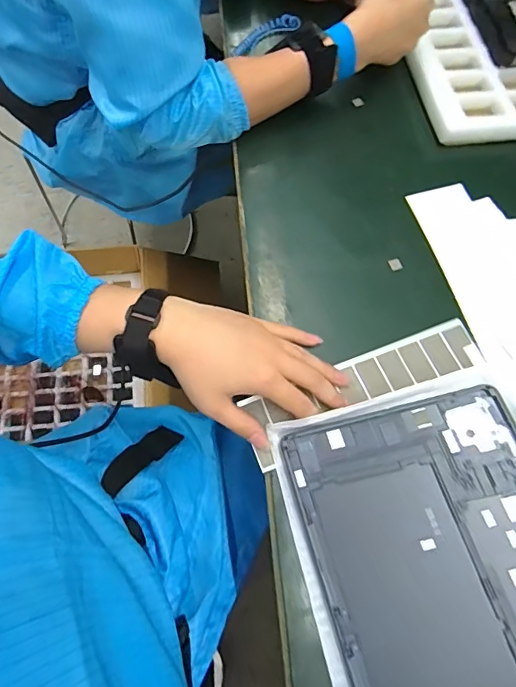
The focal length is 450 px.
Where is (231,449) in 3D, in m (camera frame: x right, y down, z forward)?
(-0.036, 0.107, 0.542)

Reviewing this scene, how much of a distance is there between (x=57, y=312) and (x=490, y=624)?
0.368 metres

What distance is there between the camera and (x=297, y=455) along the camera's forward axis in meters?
0.402

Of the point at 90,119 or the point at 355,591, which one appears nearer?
the point at 355,591

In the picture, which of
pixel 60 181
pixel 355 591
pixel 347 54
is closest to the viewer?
pixel 355 591

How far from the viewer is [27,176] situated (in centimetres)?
118.9

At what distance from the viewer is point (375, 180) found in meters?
0.488

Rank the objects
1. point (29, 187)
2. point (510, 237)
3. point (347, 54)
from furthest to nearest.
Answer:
point (29, 187) → point (510, 237) → point (347, 54)

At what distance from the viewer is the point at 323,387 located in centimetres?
40.4

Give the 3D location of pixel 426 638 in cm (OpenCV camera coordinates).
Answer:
(10.6, 18.6, 38.2)

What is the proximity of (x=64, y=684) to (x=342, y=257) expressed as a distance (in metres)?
0.374

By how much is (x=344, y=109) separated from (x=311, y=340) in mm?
292

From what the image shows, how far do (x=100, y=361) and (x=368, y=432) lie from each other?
698 mm

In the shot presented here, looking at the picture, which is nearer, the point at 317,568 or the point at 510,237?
the point at 317,568

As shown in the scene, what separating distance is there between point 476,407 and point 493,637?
0.142 meters

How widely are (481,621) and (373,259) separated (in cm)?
27.8

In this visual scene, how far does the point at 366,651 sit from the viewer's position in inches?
14.98

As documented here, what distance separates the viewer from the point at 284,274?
0.442m

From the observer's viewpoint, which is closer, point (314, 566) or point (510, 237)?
point (314, 566)

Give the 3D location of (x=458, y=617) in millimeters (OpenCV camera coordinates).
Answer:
(126, 171, 380)

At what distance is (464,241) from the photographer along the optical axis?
47.6cm

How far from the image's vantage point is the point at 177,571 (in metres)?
0.454

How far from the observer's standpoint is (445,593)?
38.2 cm
